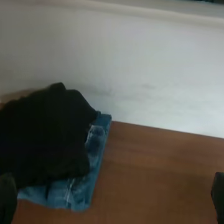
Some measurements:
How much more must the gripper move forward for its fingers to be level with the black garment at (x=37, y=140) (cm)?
31.2 centimetres.

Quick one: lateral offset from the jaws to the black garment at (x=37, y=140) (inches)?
Around 7.0 inches left.

